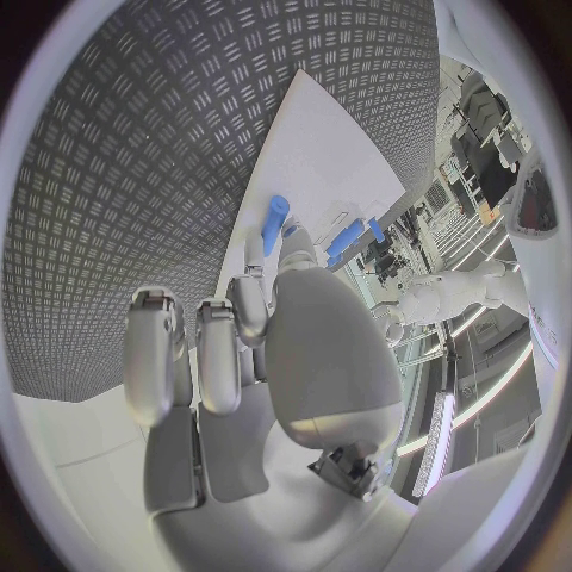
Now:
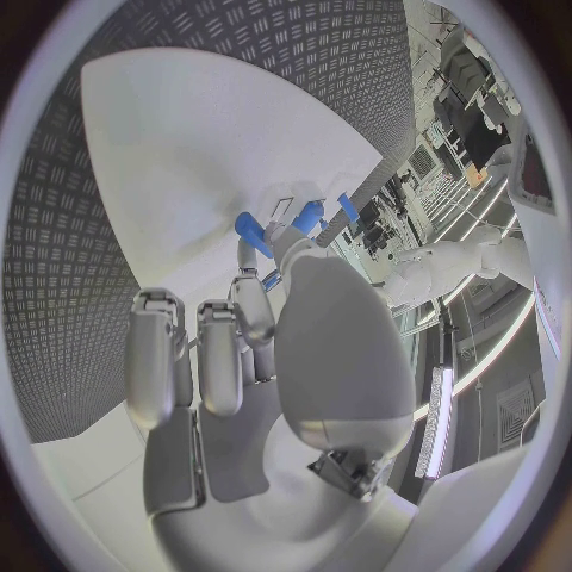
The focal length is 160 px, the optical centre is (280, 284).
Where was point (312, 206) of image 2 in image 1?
[359, 221]
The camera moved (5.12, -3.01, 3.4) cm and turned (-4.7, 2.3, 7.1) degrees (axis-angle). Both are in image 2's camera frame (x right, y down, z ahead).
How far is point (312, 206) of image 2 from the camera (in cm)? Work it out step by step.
Match in image 1: (359, 221)
Lens distortion: too large to triangulate
Estimated depth ≈ 14.4 cm
